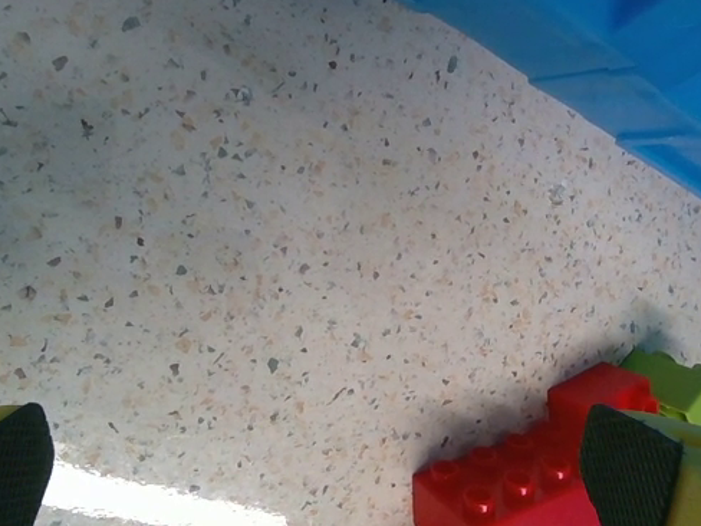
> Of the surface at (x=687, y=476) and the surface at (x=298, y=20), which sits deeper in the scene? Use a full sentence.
In terms of distance to the camera, between the surface at (x=687, y=476) and the surface at (x=298, y=20) the larger belongs to the surface at (x=298, y=20).
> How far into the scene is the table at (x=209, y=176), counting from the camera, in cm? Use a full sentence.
The estimated depth of the table at (x=209, y=176) from the camera is 14.2 cm.
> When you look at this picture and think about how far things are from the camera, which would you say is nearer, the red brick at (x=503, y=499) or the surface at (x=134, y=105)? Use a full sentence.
Between the red brick at (x=503, y=499) and the surface at (x=134, y=105), the one more in the foreground is the surface at (x=134, y=105).
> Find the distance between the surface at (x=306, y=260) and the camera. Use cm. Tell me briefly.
The surface at (x=306, y=260) is at a depth of 16.0 cm.
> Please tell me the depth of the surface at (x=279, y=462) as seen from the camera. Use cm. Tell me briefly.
The camera depth at the surface at (x=279, y=462) is 16.7 cm.
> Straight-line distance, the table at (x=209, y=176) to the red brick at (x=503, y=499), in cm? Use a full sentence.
distance from the table at (x=209, y=176) to the red brick at (x=503, y=499) is roughly 13.2 cm
